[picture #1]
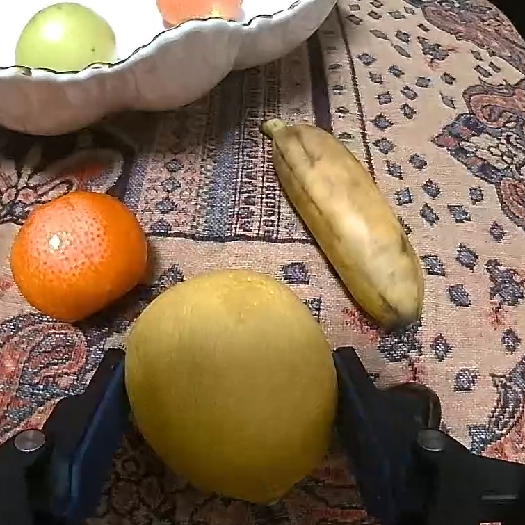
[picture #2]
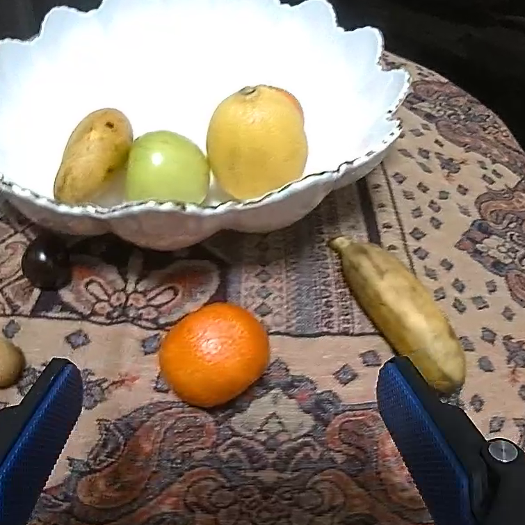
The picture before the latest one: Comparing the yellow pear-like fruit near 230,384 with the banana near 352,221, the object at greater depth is the banana.
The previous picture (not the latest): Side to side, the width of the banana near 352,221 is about 2.9 centimetres.
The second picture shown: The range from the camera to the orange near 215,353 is 15.5 centimetres.
